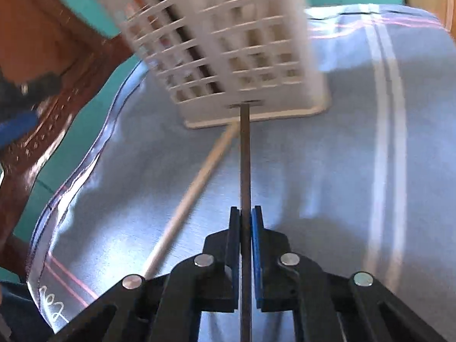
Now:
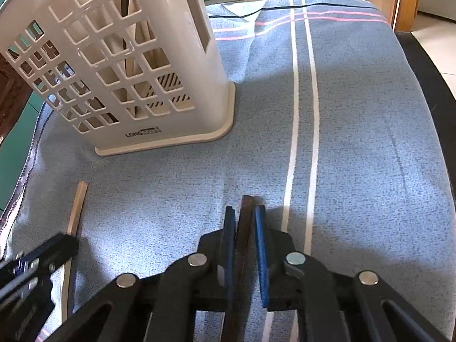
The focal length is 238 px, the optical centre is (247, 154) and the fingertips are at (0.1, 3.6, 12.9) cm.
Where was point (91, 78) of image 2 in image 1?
[207, 45]
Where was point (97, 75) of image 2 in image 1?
[214, 43]
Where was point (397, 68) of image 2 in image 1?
out of view
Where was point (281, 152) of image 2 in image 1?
[370, 130]
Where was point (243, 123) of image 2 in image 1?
[335, 103]
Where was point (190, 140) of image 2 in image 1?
[289, 114]
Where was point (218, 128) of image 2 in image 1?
[317, 105]
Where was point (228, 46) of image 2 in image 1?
[311, 42]
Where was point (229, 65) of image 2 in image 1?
[316, 58]
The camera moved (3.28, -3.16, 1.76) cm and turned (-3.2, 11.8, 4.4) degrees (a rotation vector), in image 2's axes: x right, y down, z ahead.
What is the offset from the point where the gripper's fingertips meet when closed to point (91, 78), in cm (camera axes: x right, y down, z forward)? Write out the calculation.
Same point in image 1: (207, 45)
Lens distortion: too large to triangulate
Depth ≈ 11.4 cm
Right of the camera ≈ -9.3 cm
Down from the camera ≈ -4.6 cm
Offset = (right, down, depth) − fingertips = (-9.3, -4.6, 11.4) − (0.1, 3.6, 12.9) = (-9.4, -8.2, -1.5) cm
Would closing now pinch that exact spot? no
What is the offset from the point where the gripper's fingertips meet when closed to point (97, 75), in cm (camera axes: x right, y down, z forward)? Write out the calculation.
Same point in image 1: (214, 43)
Lens distortion: too large to triangulate
Depth ≈ 11.3 cm
Right of the camera ≈ -8.7 cm
Down from the camera ≈ -4.6 cm
Offset = (right, down, depth) − fingertips = (-8.7, -4.6, 11.3) − (0.1, 3.6, 12.9) = (-8.8, -8.2, -1.6) cm
Would closing now pinch that exact spot? no
